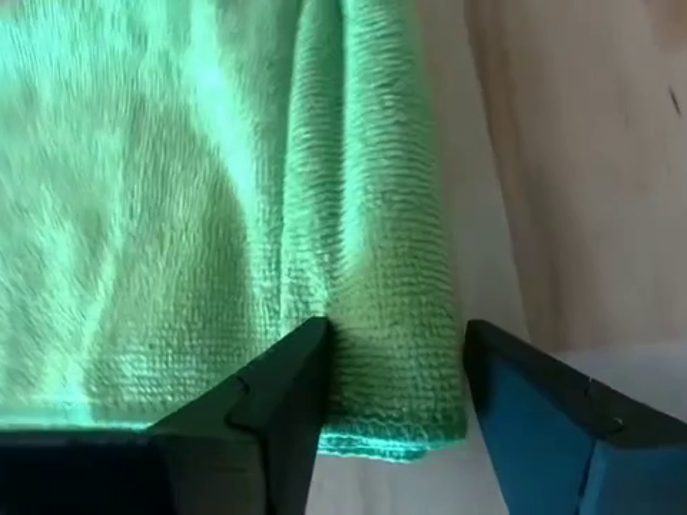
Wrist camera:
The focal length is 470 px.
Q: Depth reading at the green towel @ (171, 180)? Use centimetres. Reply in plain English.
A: 13.4 centimeters from the camera.
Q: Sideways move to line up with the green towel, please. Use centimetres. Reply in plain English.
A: Probably 6.7 centimeters left.
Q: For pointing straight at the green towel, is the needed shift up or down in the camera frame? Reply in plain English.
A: Go up to aim at the green towel.
